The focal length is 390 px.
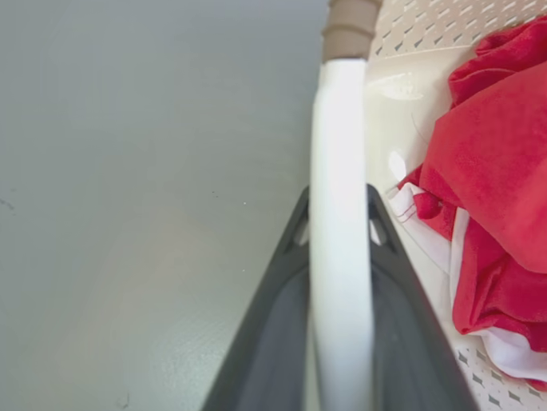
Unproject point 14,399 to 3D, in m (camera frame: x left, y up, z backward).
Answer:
(0.150, -0.112, -0.250)

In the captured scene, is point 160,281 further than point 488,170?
Yes

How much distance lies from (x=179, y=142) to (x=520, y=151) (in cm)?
18.6

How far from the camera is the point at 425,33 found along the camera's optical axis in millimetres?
173

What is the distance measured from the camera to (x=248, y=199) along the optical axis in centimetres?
24.5

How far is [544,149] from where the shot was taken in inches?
5.63

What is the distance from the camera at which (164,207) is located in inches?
9.77

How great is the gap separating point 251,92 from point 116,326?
16.2cm

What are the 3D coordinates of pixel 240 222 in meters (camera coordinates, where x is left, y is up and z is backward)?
(0.020, -0.010, -0.246)

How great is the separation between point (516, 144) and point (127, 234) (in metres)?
0.216

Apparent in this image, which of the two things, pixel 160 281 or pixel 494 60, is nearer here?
pixel 494 60

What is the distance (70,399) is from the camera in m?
0.252

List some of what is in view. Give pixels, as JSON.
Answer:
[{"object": "handle", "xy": [340, 140]}]

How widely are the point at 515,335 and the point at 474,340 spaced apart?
0.066 feet

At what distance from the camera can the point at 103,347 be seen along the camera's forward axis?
0.251m

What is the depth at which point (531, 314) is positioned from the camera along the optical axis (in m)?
0.180

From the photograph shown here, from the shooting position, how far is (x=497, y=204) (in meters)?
0.152
